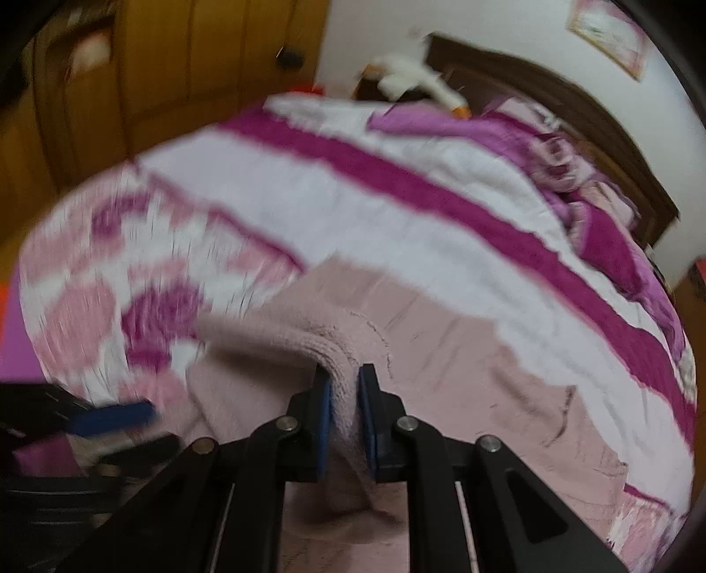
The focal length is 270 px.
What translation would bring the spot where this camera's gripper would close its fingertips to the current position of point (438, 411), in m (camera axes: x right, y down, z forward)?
(0.074, 0.049, 0.055)

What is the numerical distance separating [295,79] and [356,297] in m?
2.292

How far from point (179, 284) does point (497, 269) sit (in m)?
0.359

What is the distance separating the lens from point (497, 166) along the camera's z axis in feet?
1.494

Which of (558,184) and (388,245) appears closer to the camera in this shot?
(388,245)

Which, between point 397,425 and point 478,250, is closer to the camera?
point 397,425

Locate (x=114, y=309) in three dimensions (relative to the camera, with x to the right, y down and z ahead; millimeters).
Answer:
(-210, 8, 185)

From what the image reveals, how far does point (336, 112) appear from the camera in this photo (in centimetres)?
56.7

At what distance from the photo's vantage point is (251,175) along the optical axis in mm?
345

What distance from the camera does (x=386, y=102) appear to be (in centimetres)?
130.9

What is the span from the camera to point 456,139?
48.7 centimetres

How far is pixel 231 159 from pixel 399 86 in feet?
4.675

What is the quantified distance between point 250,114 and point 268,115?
48mm

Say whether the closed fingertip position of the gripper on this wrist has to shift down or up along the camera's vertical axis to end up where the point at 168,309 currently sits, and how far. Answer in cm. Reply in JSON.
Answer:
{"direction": "up", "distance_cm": 2.9}

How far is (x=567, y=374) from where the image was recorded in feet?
0.755

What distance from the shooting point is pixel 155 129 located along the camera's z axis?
1078 millimetres

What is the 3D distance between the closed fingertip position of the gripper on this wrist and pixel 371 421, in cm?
5.3

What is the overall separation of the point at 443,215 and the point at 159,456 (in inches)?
16.27

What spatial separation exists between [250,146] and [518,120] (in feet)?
2.897

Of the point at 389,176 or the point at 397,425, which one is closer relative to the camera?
the point at 397,425

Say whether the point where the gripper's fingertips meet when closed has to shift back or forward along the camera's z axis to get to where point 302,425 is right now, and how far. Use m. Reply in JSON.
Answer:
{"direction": "back", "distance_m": 0.056}

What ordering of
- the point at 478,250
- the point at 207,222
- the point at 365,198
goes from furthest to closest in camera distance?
the point at 365,198
the point at 478,250
the point at 207,222

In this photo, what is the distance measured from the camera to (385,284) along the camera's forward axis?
24.7cm

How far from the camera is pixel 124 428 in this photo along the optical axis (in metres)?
0.109

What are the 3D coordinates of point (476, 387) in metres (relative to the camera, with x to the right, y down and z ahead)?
(0.118, 0.075, 0.205)

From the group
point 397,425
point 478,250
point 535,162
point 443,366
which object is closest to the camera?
point 397,425

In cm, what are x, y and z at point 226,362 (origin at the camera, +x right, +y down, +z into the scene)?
(-7.3, 4.0, 15.8)
